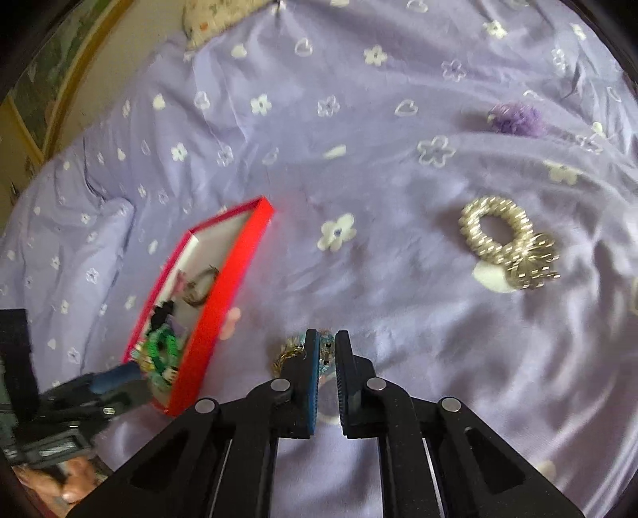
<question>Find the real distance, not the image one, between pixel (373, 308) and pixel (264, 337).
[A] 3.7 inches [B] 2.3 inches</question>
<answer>[A]</answer>
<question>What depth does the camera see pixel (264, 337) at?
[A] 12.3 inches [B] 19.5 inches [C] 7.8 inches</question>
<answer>[C]</answer>
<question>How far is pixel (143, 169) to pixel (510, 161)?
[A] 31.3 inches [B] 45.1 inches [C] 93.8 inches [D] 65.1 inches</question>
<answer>[A]</answer>
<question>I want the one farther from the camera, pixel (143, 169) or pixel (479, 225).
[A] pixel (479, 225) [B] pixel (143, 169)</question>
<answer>[B]</answer>
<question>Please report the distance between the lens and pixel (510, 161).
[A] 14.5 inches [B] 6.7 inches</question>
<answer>[B]</answer>
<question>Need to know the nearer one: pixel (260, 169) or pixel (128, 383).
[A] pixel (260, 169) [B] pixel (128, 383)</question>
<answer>[B]</answer>
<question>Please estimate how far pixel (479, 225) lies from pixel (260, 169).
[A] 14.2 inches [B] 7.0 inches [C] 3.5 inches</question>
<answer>[A]</answer>
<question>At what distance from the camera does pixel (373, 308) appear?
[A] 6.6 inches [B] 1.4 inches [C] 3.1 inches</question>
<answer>[A]</answer>
